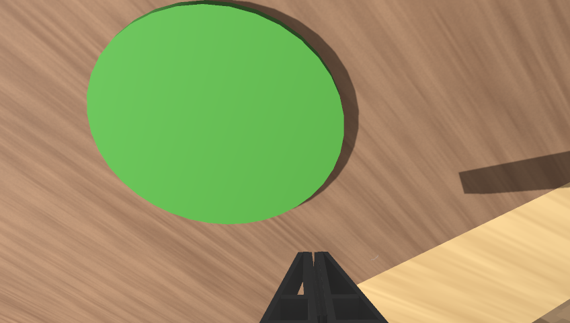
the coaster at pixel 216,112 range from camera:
14.8 cm
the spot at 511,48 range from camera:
13.7 cm
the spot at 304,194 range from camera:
17.0 cm
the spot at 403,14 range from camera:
13.1 cm
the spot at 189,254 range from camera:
19.8 cm
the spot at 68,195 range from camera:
17.7 cm
